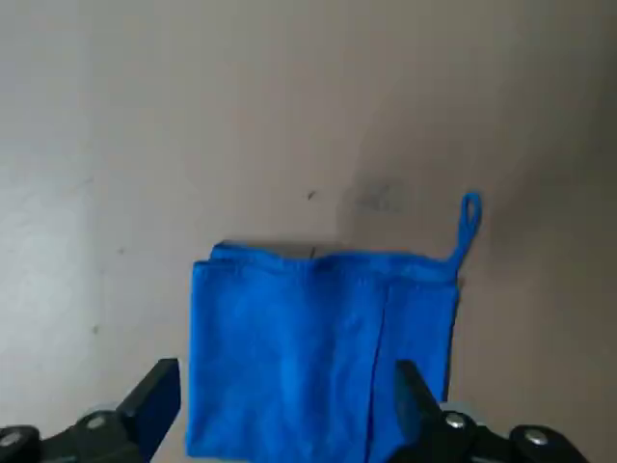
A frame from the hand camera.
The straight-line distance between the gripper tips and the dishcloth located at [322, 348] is 0.088 m.
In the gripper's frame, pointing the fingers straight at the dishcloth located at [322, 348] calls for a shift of 0.016 m right and 0.029 m down.
